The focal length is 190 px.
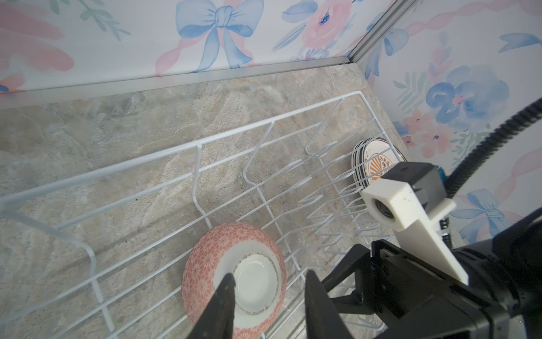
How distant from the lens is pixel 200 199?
0.850ft

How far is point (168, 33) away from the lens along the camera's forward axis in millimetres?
262

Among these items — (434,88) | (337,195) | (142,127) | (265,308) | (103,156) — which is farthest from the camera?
(434,88)

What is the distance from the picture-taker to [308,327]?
8.0 centimetres

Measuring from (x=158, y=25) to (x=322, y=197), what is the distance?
349mm

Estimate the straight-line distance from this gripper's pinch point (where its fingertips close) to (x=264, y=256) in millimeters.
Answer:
95

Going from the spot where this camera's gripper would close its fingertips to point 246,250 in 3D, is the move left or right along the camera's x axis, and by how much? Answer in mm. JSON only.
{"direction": "left", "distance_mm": 19}

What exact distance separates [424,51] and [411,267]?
605 mm

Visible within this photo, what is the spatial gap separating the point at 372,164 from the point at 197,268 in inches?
15.21

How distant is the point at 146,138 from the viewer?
0.253 m

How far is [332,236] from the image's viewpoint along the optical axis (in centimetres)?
33.8

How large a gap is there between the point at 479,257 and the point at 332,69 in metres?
0.489

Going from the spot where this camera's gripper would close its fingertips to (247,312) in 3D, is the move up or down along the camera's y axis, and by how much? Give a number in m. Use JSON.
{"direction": "down", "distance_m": 0.059}

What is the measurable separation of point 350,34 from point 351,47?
92 millimetres

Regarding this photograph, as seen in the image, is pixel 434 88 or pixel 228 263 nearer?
pixel 228 263

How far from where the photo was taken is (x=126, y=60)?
0.260 metres

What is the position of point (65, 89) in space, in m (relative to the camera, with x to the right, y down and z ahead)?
(-0.250, -0.098, 0.236)

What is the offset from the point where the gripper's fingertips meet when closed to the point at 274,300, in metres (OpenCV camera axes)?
(0.008, 0.061, 0.085)

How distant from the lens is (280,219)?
30.2cm

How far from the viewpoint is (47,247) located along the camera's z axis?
18.1 cm

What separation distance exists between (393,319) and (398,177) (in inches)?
5.00

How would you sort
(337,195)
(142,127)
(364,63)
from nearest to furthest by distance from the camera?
1. (142,127)
2. (337,195)
3. (364,63)

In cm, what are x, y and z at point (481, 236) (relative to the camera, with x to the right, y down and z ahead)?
(62.5, 16.8, 55.1)

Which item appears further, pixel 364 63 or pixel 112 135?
pixel 364 63

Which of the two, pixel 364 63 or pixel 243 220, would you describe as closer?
pixel 243 220

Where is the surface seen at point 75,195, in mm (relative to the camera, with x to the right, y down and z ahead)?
(-204, 21, 203)

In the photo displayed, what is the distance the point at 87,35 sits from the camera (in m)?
0.214
